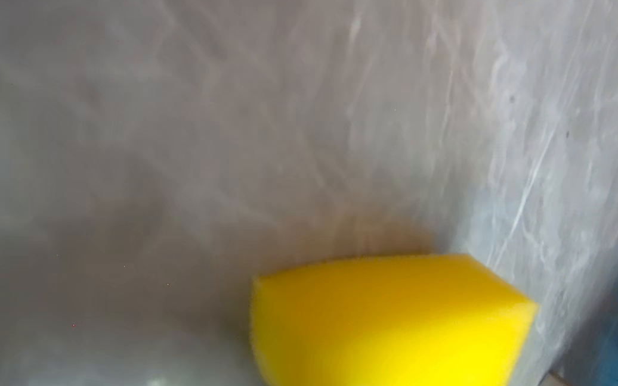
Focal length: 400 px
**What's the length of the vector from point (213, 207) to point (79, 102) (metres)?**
0.028 m

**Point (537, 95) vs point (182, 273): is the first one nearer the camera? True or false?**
false

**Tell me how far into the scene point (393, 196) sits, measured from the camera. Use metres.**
About 0.106 m.

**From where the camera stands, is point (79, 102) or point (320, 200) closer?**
Point (79, 102) sits closer.

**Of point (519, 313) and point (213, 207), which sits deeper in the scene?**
Farther: point (519, 313)

